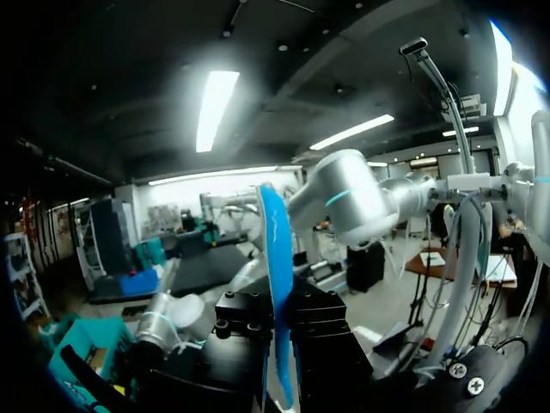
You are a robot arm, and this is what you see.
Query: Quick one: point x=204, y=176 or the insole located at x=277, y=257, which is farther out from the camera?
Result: point x=204, y=176
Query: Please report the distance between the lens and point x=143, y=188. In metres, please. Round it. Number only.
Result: 5.06
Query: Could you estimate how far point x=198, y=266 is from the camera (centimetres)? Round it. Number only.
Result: 152
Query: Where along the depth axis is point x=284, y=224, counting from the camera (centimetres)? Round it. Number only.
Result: 9
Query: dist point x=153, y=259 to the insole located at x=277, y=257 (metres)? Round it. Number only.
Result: 1.97
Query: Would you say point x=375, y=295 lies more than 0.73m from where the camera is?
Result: Yes.
